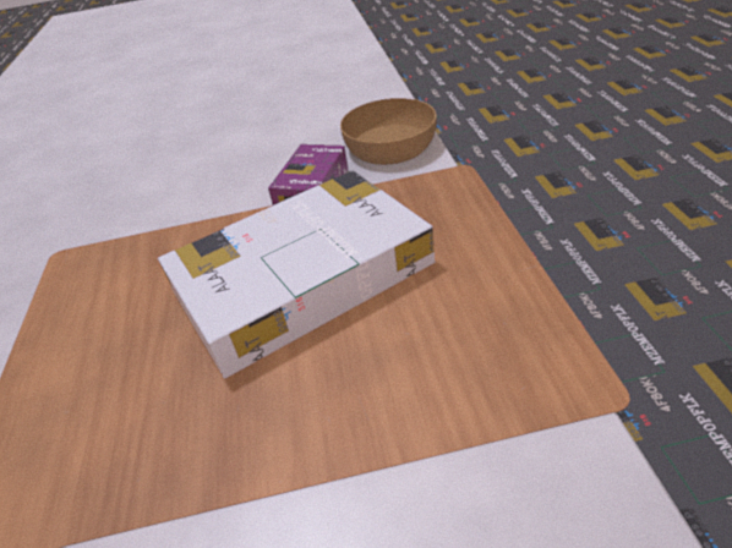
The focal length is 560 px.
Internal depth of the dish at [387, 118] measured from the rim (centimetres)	3 cm
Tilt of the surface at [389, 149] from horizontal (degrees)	84 degrees
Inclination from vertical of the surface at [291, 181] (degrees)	90 degrees
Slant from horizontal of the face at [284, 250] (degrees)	0 degrees
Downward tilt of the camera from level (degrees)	41 degrees
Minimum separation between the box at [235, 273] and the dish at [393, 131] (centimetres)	6 cm
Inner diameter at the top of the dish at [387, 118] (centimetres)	9 cm
